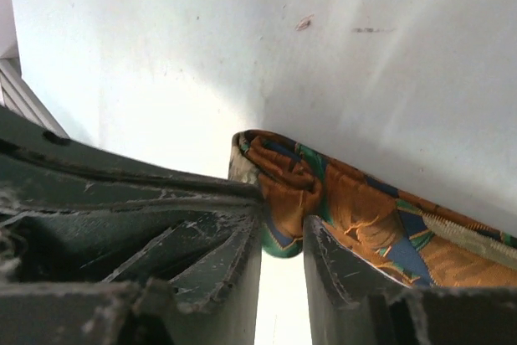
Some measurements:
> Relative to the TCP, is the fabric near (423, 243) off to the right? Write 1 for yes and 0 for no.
1
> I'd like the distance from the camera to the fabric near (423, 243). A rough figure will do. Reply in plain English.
From the viewpoint of this photo, the fabric near (423, 243) is 14cm away.
